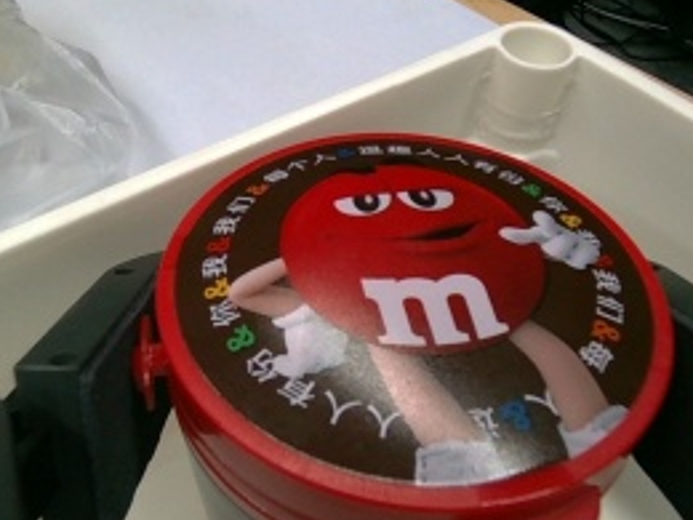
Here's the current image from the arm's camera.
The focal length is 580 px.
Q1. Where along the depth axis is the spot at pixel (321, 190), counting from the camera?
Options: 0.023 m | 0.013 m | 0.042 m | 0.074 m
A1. 0.074 m

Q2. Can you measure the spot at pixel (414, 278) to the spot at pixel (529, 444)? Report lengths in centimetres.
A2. 2.0 cm

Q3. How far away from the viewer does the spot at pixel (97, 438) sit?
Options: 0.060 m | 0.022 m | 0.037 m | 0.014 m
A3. 0.060 m

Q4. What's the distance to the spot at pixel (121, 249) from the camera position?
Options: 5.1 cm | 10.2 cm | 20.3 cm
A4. 10.2 cm

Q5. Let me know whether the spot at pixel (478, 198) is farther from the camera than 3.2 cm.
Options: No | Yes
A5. Yes

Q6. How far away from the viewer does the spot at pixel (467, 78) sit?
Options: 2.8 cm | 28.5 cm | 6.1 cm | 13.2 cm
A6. 13.2 cm

